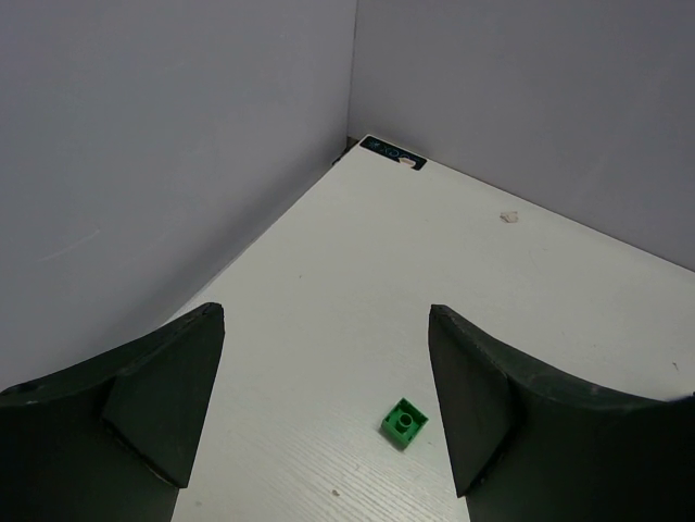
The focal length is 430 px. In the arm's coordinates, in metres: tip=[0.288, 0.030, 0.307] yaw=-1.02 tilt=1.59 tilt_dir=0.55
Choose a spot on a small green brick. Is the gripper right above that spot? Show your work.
Small green brick: pixel (404, 422)
Spot straight below the gripper: (299, 502)
Gap right in the image ≈ 0.098 m
Gap up in the image ≈ 0.070 m
Image right, in the arm's axes = (cos(yaw), sin(yaw)) = (cos(-1.02), sin(-1.02)) = (0.523, -0.852)
Image up, in the arm's axes = (-sin(yaw), cos(yaw)) = (0.852, 0.523)
Move = gap right × image right + gap up × image up = 0.098 × (0.523, -0.852) + 0.070 × (0.852, 0.523) = (0.111, -0.047) m
New position = tip + move = (0.288, 0.030) + (0.111, -0.047) = (0.399, -0.017) m
Length of the move = √(0.111² + (-0.047)²) = 0.121 m
Lined up (within 0.02 m)? 0.121 ≥ 0.02, so no
